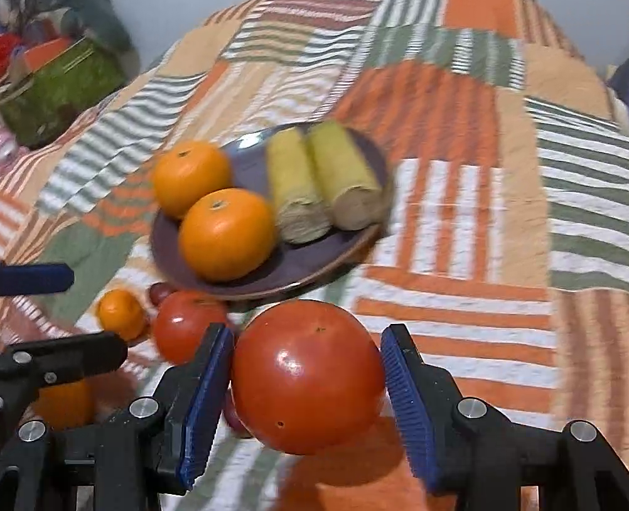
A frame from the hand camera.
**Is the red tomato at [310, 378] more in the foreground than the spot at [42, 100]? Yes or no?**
yes

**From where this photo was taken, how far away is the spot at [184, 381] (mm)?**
85 millimetres

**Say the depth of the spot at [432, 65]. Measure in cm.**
38.8 centimetres

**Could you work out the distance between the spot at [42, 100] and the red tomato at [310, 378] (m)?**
1.633 metres

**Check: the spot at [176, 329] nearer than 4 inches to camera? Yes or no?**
no

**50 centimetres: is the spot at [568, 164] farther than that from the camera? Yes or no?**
no

